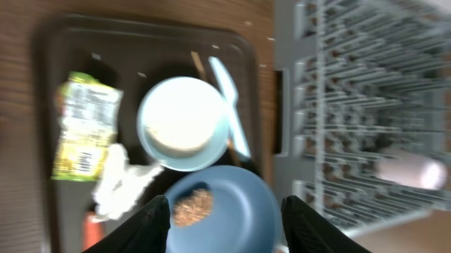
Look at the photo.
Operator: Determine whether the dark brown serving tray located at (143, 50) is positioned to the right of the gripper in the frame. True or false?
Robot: false
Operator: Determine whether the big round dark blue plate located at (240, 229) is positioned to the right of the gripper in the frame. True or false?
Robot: true
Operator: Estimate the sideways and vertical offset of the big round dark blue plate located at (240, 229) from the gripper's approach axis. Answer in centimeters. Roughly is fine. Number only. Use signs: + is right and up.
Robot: [2, -24]
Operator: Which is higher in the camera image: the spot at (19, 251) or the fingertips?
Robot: the fingertips
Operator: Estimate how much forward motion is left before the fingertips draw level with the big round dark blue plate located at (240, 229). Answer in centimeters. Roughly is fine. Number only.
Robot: 19
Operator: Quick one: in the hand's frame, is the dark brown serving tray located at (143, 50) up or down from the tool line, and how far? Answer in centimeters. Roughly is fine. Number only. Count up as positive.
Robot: 3
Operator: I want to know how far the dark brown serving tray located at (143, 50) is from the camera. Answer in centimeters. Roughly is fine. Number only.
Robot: 31
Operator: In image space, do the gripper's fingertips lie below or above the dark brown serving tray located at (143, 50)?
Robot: below
